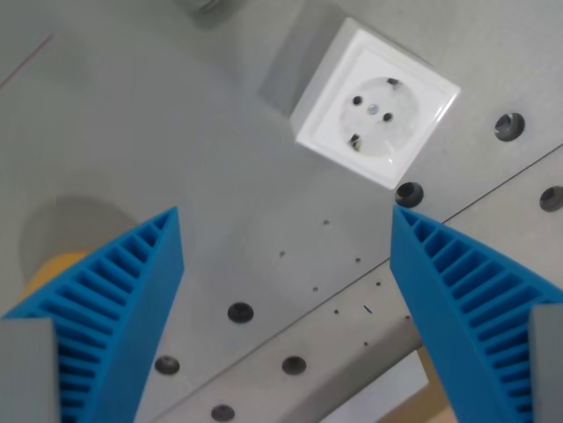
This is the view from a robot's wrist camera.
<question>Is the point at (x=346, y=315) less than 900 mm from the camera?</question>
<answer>yes</answer>
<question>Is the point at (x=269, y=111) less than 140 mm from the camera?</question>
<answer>no</answer>
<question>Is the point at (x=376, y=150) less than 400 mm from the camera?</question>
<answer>yes</answer>
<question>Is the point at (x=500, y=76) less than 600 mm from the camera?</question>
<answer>yes</answer>
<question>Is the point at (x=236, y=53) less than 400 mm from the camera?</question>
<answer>yes</answer>
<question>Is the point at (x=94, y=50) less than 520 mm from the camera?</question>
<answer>yes</answer>
